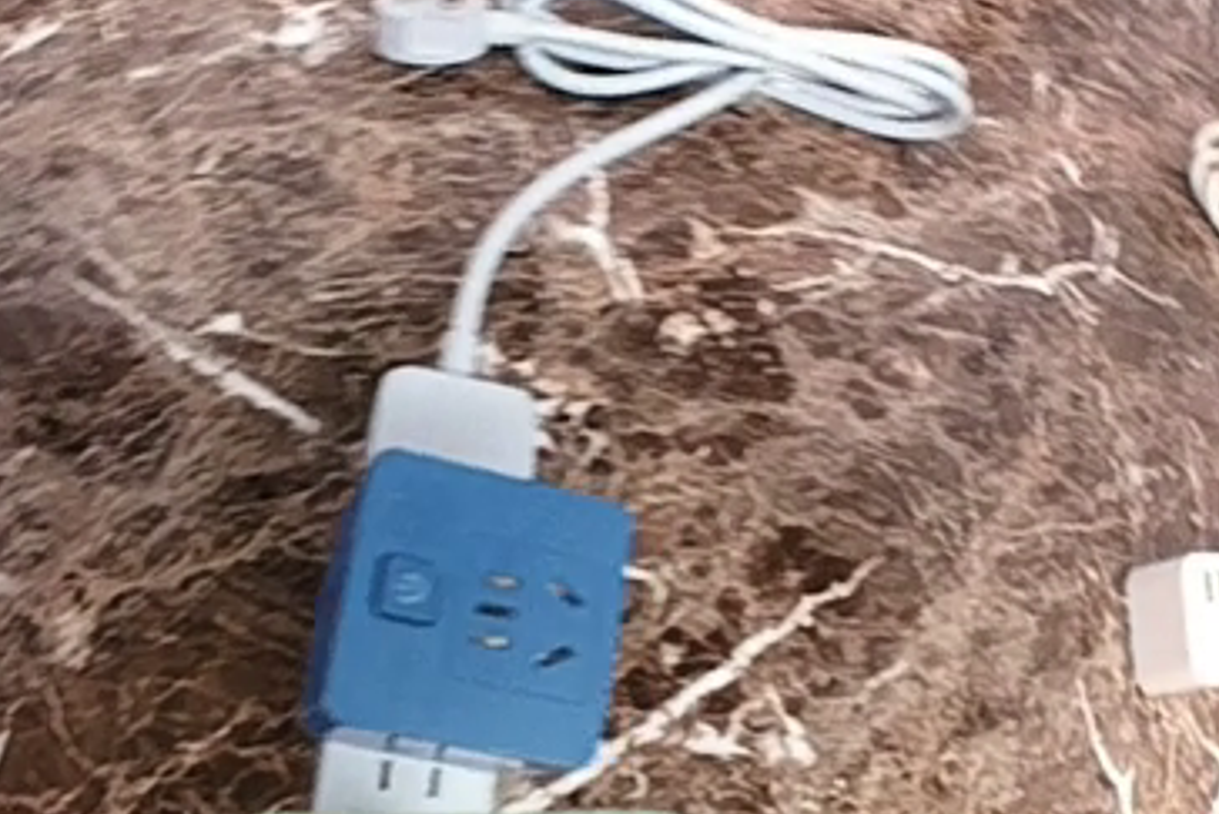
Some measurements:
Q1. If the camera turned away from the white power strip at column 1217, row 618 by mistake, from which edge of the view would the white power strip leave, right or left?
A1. right

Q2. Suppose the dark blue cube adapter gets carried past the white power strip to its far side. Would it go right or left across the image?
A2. right

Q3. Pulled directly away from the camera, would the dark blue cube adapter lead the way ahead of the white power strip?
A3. no

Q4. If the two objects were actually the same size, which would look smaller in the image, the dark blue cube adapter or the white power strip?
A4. the white power strip

